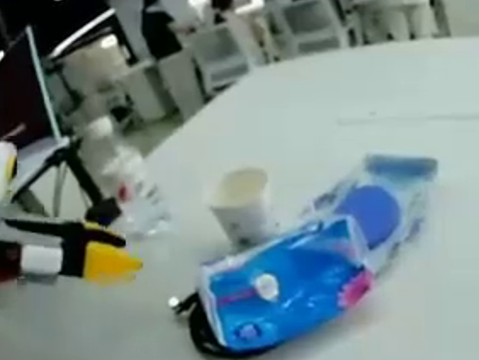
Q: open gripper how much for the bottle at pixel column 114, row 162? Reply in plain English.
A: The span of the bottle at pixel column 114, row 162 from edge to edge is 6.8 cm.
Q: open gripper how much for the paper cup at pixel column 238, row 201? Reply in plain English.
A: The span of the paper cup at pixel column 238, row 201 from edge to edge is 5.2 cm.
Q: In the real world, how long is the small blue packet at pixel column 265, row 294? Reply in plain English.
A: In the real world, the longest dimension of the small blue packet at pixel column 265, row 294 is about 13.7 cm.
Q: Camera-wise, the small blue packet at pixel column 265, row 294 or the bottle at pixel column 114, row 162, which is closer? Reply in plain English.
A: For the small blue packet at pixel column 265, row 294 versus the bottle at pixel column 114, row 162, closer to the camera is the small blue packet.
